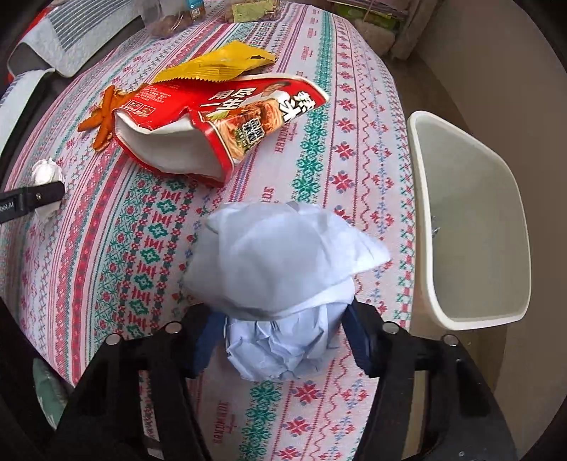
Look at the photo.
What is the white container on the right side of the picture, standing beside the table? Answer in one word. Bin
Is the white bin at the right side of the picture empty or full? Mostly empty
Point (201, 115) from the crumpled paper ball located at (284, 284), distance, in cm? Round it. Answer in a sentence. Taking depth into account, point (201, 115) and the crumpled paper ball located at (284, 284) are 8 centimetres apart.
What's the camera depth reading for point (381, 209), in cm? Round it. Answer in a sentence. From the lens, point (381, 209) is about 14 centimetres away.
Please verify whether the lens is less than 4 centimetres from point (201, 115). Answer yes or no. no
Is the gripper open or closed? The gripper is open, with its fingers apart on either side of the crumpled white item.
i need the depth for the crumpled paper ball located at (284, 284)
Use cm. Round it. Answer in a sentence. Looking through the camera, the crumpled paper ball located at (284, 284) is about 7 centimetres away.
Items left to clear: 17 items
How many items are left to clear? 17 items
